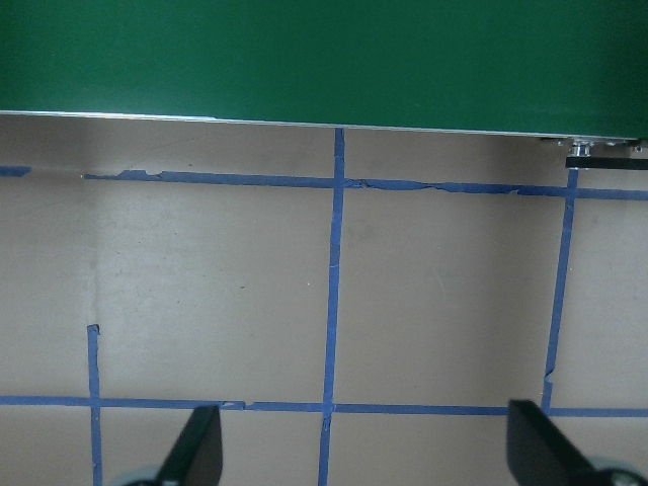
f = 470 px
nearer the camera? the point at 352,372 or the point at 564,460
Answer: The point at 564,460
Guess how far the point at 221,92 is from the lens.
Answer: 38.7 centimetres
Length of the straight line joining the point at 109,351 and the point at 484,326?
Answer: 39.9 centimetres
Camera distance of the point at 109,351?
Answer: 49.4 centimetres
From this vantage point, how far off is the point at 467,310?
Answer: 50.0 centimetres
